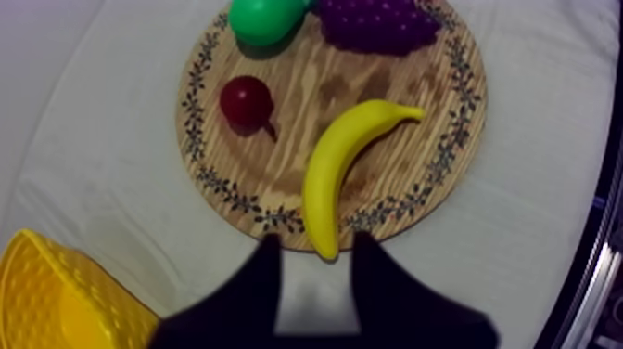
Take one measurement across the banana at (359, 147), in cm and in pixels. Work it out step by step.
True span ~ 14.0 cm
Endpoints: (306, 232), (389, 101)
Apparent span = sqrt((389 - 306)**2 + (232 - 101)**2) = 155 px
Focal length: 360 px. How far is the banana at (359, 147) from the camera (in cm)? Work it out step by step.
Depth = focal length * true span / apparent span = 360 * 14.0 / 155 = 32.5 cm
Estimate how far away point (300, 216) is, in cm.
33.3
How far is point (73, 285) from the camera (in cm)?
26.3
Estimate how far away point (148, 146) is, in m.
0.405
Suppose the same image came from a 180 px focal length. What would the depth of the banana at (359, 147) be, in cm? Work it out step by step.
Depth = focal length * true span / apparent span = 180 * 14.0 / 155 = 16.3 cm
